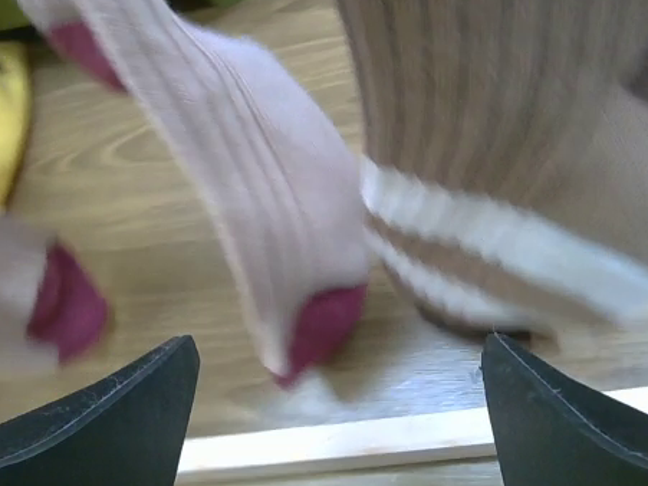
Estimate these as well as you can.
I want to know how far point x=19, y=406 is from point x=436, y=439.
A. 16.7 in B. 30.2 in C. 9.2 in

C

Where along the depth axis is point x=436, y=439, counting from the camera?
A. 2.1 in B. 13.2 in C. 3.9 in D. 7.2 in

D

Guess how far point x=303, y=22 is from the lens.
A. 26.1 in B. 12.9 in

B

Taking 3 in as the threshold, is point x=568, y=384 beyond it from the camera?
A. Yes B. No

A

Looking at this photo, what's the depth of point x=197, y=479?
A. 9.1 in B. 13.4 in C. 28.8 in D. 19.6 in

A

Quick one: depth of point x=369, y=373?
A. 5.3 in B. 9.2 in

B

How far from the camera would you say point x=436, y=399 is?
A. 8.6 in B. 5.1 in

A

